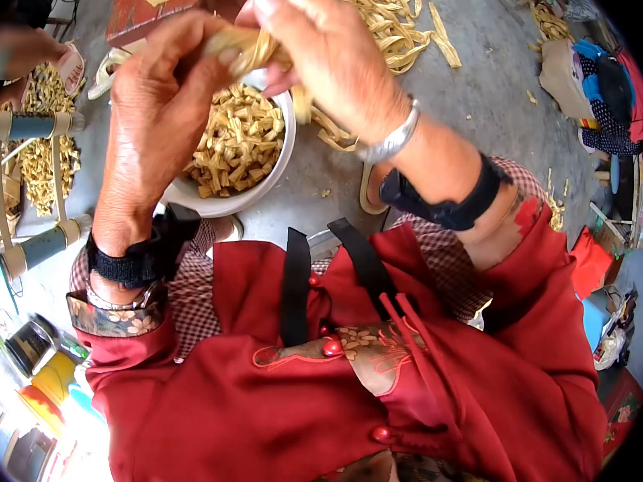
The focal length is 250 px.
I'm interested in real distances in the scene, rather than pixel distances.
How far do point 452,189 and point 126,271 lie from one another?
21.8 cm

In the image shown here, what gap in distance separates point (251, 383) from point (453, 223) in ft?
0.68

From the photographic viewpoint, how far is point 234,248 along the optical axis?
0.31 meters

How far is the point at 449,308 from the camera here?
0.29m

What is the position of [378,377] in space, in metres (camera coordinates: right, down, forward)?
(0.036, 0.083, 0.133)

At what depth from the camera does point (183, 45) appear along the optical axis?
0.08 meters

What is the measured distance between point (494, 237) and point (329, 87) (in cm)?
15.3

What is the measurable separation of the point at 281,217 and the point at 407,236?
39.0 cm

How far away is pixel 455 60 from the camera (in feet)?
1.63

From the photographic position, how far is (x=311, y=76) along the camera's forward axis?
0.357 feet

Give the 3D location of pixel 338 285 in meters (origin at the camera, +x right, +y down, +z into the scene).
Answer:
(0.019, 0.048, 0.270)

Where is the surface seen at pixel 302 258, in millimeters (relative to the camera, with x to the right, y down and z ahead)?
(-23, 22, 304)

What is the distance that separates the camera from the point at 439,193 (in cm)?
14.7

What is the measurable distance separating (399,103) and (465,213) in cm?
8.6

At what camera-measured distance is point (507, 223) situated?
143 millimetres

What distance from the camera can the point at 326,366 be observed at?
15.8 cm

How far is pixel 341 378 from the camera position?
0.16m
